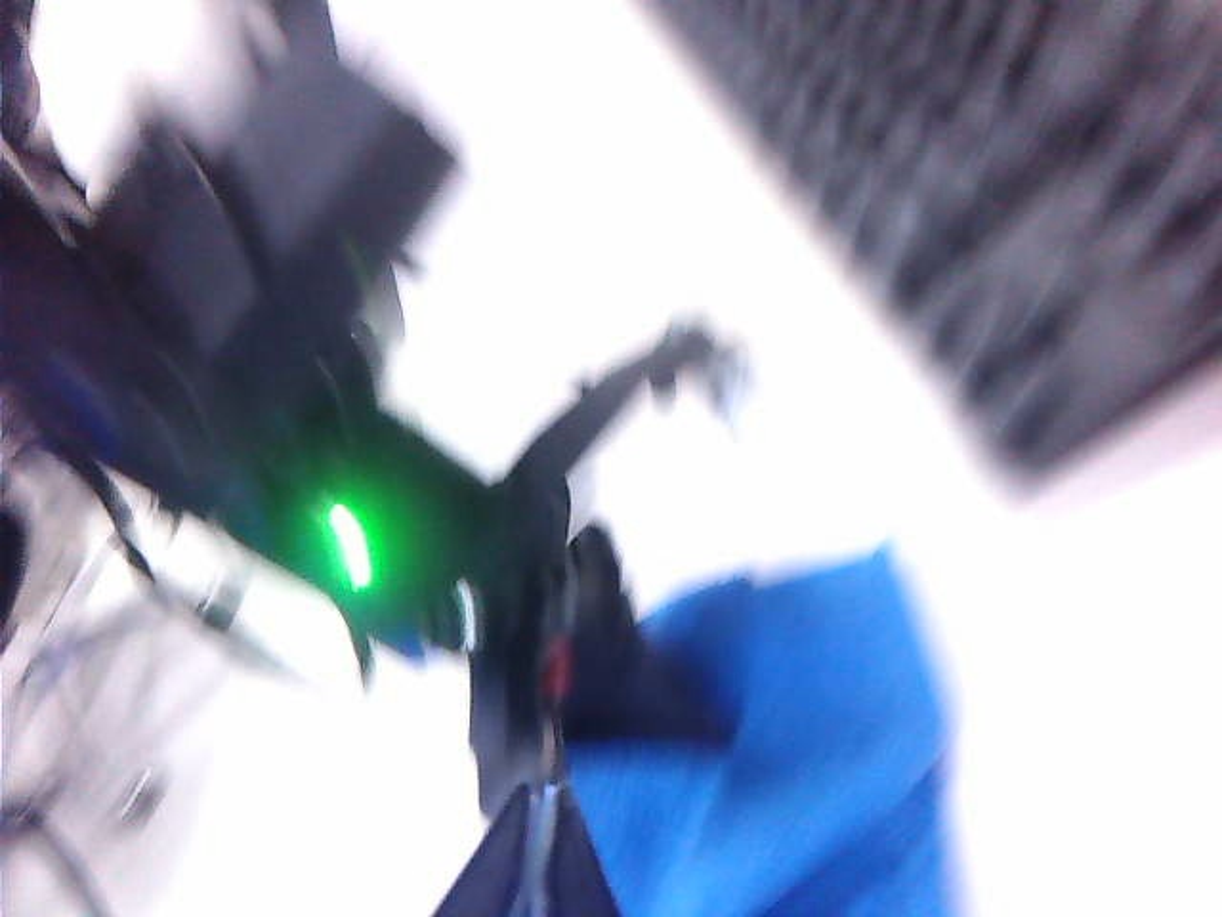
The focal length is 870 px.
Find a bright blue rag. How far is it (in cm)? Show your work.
Position in the image: (808, 816)
Edges: (574, 748), (944, 733)
Span in the image = sqrt((944 - 574)^2 + (748 - 733)^2) = 370 px
Real span ≈ 10.6 cm
Depth = focal length * real span / span in the image = 870 * 10.6 / 370 = 24.9 cm
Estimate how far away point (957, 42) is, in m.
0.290
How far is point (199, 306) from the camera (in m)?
0.183
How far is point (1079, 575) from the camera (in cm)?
24.8
